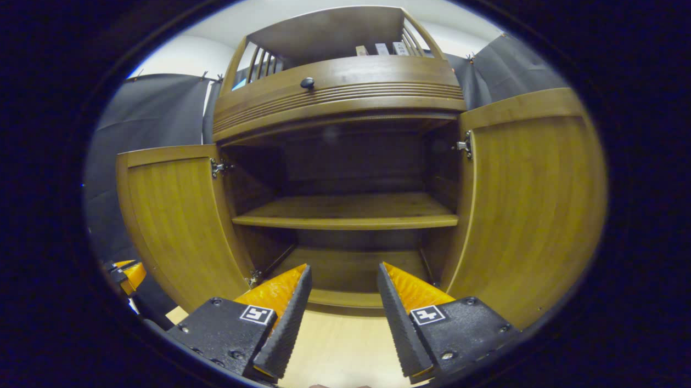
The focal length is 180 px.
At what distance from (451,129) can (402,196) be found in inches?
11.22

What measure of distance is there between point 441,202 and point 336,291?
414 millimetres

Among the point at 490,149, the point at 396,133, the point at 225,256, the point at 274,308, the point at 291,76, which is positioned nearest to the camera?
the point at 274,308

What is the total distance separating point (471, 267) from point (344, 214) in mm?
300

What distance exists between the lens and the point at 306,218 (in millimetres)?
387

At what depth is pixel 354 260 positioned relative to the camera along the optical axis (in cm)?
63.4

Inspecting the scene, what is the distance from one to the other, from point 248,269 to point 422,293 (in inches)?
20.44

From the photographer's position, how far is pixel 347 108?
10.33 inches

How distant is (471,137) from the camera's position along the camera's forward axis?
0.221 meters

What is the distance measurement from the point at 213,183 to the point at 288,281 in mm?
357

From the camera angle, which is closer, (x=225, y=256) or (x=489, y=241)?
(x=489, y=241)

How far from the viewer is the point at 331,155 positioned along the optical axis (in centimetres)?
62.9

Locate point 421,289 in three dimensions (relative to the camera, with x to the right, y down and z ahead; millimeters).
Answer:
(51, 72, 94)

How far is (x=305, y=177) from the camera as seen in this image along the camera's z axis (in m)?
0.664

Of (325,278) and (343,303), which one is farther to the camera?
(325,278)

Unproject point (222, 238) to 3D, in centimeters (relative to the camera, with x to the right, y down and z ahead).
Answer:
(-31.1, 12.6, 35.2)

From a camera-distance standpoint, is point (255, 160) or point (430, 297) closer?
point (430, 297)

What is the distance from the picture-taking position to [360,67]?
244 mm

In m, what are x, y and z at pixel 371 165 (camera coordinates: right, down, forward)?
(0.093, -0.116, 0.611)

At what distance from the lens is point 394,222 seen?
0.316m

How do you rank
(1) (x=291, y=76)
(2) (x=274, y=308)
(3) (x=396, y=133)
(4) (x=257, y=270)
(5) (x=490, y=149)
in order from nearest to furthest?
(2) (x=274, y=308), (5) (x=490, y=149), (1) (x=291, y=76), (4) (x=257, y=270), (3) (x=396, y=133)

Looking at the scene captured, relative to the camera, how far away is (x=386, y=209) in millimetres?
412

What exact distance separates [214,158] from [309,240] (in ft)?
1.859
